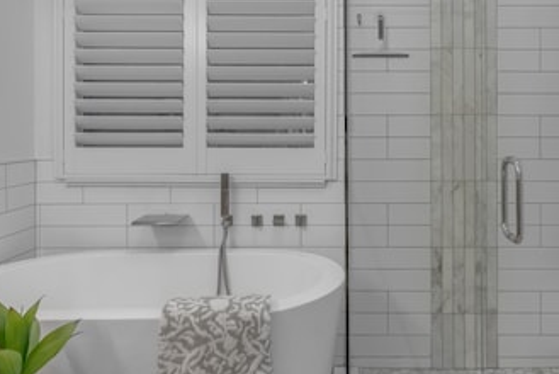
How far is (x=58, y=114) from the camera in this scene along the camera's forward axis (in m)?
2.77

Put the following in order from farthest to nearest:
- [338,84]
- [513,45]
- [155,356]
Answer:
[338,84] > [155,356] > [513,45]

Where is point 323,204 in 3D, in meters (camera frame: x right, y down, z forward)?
(0.22, 0.08, 2.68)

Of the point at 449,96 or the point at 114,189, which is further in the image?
the point at 114,189

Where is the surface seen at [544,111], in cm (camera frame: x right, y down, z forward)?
(77, -22, 152)

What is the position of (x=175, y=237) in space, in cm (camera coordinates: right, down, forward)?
(-49, 23, 277)

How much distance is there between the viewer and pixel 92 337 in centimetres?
184

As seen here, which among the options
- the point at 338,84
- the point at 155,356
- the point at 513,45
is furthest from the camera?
the point at 338,84

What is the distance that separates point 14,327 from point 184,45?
4.71 feet

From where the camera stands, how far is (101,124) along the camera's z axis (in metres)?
2.73

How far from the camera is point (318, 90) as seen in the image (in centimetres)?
258

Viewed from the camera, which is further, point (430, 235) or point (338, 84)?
point (338, 84)

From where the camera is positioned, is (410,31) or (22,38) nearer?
(410,31)

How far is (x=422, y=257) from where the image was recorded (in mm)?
1794

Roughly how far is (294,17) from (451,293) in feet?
4.85

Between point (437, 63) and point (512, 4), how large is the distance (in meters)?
0.28

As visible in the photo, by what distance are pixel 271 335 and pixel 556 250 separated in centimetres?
92

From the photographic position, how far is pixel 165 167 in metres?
2.72

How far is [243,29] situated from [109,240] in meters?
1.20

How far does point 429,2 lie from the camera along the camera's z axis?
1.67 m

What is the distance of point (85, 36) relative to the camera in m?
2.68

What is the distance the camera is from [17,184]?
2.70 metres

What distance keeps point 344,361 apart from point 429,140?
1.21 meters
